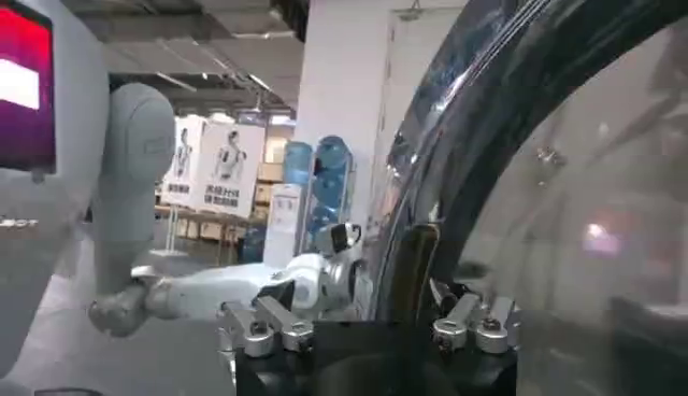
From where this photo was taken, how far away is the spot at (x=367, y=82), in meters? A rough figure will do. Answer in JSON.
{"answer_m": 3.5}

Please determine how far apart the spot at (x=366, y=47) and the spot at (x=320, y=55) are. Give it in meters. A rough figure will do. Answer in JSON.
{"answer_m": 0.5}

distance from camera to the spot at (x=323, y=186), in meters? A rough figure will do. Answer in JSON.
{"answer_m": 3.3}

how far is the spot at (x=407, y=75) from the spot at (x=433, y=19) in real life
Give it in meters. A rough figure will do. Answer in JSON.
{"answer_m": 0.6}

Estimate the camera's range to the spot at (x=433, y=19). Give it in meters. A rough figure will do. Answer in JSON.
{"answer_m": 3.3}

